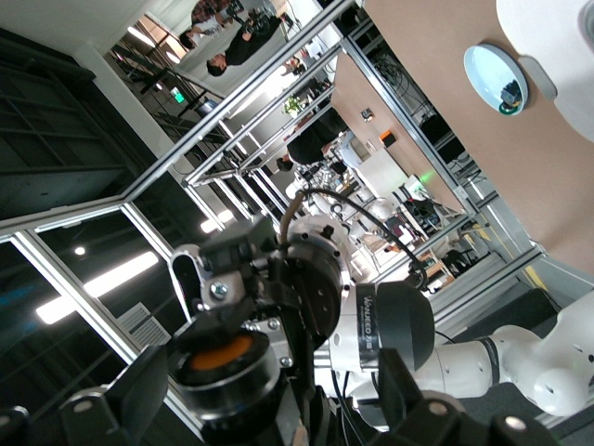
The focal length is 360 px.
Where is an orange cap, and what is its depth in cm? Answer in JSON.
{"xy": [221, 357], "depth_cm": 18.5}
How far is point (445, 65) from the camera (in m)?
1.01
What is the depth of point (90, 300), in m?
0.97
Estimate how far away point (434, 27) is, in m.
0.91
